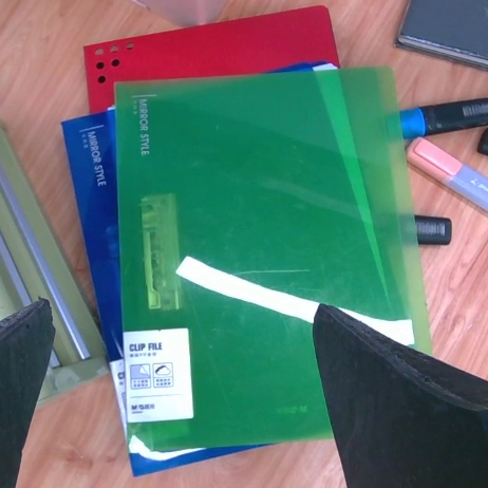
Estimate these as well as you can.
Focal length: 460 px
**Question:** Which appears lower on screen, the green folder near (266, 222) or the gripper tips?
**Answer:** the gripper tips

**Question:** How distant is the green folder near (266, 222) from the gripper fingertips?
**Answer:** 0.253 m

